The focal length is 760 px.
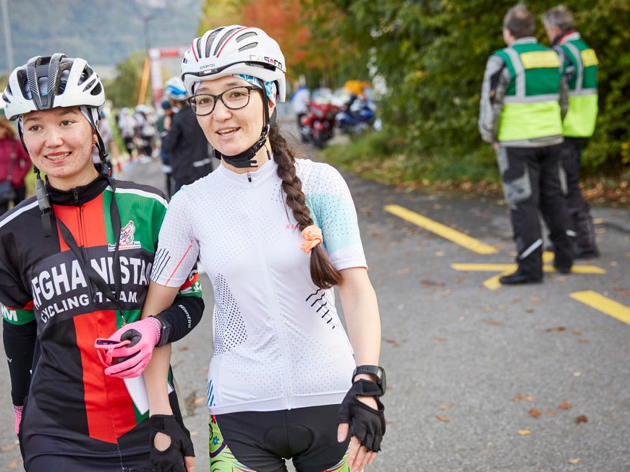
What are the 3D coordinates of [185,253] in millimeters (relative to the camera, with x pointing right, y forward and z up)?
(-416, 2439, -56)

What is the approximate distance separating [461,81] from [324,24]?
4.81m

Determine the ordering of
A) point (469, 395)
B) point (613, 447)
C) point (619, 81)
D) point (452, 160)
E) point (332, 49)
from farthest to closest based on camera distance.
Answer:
point (332, 49), point (452, 160), point (619, 81), point (469, 395), point (613, 447)

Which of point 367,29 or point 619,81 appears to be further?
point 367,29

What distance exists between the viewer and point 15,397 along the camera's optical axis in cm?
272

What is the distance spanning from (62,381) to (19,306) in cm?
34

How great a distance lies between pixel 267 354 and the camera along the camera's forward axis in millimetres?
2366

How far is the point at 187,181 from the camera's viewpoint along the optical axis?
370 inches

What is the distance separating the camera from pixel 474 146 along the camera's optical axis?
566 inches

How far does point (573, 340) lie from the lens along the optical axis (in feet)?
18.4

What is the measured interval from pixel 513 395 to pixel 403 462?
3.41ft

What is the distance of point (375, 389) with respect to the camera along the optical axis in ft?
6.95

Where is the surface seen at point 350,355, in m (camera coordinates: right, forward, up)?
(0.11, 2.43, -0.38)

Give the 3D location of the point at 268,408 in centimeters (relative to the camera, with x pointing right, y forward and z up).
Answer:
(-14, 236, -54)

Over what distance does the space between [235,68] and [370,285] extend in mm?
781

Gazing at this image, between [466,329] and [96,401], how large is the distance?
13.4ft

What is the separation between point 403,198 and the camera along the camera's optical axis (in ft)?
42.1

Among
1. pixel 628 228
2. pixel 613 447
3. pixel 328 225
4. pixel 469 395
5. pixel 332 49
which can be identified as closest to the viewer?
pixel 328 225

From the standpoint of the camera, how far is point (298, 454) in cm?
240

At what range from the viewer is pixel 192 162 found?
30.1 ft

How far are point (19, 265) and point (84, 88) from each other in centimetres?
64

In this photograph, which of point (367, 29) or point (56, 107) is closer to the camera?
point (56, 107)
